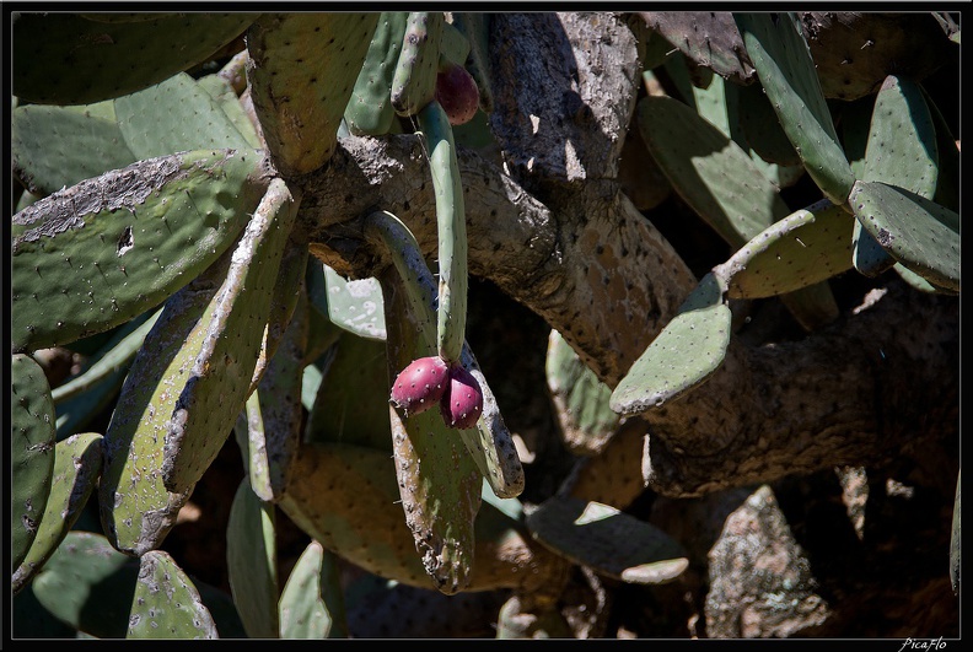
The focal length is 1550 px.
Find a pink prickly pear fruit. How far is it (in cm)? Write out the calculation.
Pixel: (461, 399)
Edge pixels: (461, 366), (461, 429)
Apparent size = 429 - 366 = 63 px
Actual size ≈ 5.7 cm
Depth = focal length · actual size / apparent size = 1550 · 5.7 / 63 = 140.2 cm
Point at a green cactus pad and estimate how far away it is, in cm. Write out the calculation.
Pixel: (429, 459)
Edge pixels: (387, 268), (458, 589)
Apparent size = √((458 - 387)² + (589 - 268)²) = 329 px
Actual size ≈ 34.7 cm
Depth = focal length · actual size / apparent size = 1550 · 34.7 / 329 = 163.5 cm
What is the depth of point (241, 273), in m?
1.466
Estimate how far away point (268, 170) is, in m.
1.551
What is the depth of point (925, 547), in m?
2.340
